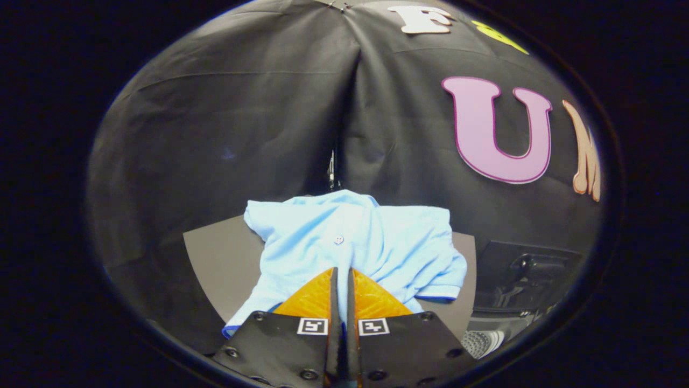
Compute the depth of the spot at pixel <218, 278> in camera coordinates.
[A] 7 cm
[B] 14 cm
[C] 27 cm
Answer: B
Compute the depth of the spot at pixel <262, 181> in camera coordinates.
[A] 21 cm
[B] 34 cm
[C] 13 cm
Answer: B
Compute the depth of the thin metal pole at <331, 170> in camera coordinates.
[A] 52 cm
[B] 31 cm
Answer: A
Compute the depth of the spot at pixel <379, 150> in camera coordinates.
[A] 113 cm
[B] 48 cm
[C] 175 cm
[D] 73 cm
Answer: B
Compute the depth of the spot at pixel <452, 113> in camera coordinates.
[A] 47 cm
[B] 33 cm
Answer: B
